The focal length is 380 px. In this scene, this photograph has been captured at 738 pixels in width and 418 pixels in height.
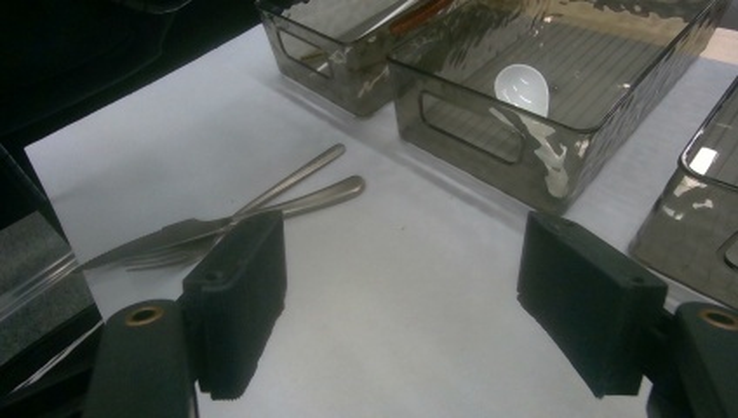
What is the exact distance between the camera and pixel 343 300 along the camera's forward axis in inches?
9.62

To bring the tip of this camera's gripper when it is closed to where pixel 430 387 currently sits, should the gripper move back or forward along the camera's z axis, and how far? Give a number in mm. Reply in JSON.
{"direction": "forward", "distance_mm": 91}

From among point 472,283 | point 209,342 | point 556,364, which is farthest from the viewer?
point 472,283

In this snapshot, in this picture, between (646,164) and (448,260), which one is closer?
(448,260)

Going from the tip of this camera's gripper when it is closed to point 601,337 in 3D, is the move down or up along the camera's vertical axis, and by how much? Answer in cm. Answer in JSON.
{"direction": "down", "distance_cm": 1.8}

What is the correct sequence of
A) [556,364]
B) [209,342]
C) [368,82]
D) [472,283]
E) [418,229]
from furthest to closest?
[368,82] → [418,229] → [472,283] → [556,364] → [209,342]

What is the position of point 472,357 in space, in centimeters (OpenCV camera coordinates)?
(5.8, 8.2, 20.9)

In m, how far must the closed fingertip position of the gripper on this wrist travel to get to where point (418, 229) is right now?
0.160

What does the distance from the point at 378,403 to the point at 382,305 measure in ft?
0.184

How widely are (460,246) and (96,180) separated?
349 millimetres

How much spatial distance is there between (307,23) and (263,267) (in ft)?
1.355

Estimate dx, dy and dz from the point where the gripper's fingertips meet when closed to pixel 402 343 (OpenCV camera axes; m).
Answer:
(0.011, 0.072, 0.108)

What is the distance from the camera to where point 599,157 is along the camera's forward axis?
0.241 metres

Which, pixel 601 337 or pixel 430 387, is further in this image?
pixel 430 387

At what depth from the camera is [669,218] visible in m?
0.195

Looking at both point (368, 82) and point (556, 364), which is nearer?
point (556, 364)

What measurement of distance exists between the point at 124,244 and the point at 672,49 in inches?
16.17

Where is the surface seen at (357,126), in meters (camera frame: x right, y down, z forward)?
(-0.010, -0.077, 0.353)

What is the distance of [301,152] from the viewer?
342mm

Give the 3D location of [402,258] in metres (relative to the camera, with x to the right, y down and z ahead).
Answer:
(0.023, 0.033, 0.256)

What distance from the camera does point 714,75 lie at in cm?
31.7

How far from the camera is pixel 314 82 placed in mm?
383

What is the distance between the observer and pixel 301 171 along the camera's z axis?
323 millimetres

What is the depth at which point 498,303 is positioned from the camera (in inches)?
8.90

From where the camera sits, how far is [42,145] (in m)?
0.419

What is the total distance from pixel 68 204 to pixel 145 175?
73mm

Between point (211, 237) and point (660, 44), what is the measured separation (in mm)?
437
